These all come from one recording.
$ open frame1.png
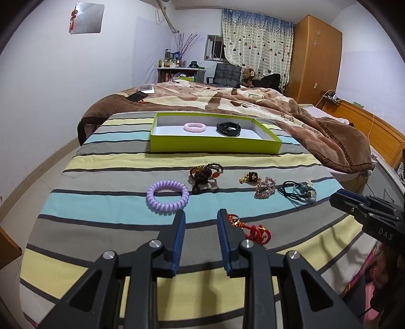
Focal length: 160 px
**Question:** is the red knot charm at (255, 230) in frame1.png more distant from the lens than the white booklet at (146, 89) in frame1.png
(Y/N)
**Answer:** N

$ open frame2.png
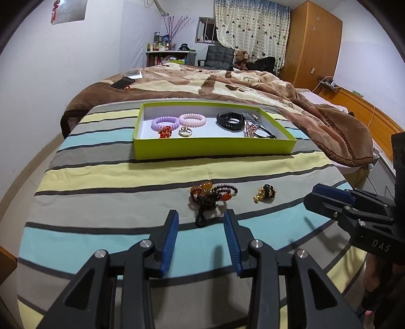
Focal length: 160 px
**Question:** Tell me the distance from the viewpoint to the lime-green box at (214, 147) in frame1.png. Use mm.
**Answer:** about 289 millimetres

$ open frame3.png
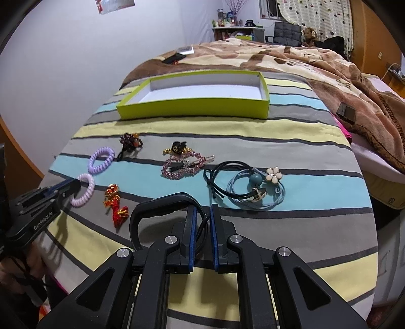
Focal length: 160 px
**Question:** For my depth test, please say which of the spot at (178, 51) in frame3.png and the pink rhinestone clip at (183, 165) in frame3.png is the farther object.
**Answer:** the spot at (178, 51) in frame3.png

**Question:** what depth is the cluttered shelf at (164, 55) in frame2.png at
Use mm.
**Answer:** about 1958 millimetres

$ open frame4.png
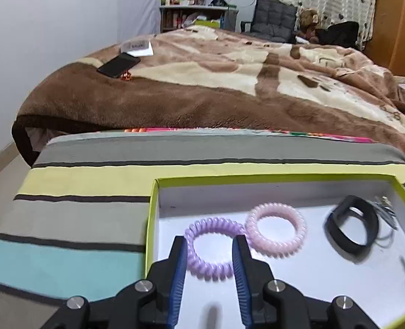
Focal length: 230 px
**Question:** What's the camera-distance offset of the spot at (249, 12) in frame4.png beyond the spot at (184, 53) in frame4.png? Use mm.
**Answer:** about 1282 millimetres

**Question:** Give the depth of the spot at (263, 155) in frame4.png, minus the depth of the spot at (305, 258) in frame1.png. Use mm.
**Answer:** 132 millimetres

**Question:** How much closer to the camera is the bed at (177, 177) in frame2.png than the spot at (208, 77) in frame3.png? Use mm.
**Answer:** 127 millimetres

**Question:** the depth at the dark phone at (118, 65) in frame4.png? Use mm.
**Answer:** about 650 millimetres

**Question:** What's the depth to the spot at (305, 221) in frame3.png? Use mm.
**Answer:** about 117 millimetres

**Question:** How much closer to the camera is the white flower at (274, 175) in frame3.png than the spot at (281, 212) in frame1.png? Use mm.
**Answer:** 51 millimetres

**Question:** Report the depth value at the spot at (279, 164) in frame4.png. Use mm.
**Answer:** about 251 millimetres

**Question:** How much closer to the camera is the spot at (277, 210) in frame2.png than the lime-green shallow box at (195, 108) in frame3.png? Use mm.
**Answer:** 60 millimetres

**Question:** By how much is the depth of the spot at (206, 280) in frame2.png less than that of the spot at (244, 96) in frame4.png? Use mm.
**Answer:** 440 millimetres

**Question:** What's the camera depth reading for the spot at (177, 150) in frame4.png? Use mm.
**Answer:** about 261 millimetres

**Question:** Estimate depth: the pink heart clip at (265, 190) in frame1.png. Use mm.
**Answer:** about 226 millimetres

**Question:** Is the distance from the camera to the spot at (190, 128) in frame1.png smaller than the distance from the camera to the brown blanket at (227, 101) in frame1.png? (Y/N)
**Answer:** Y

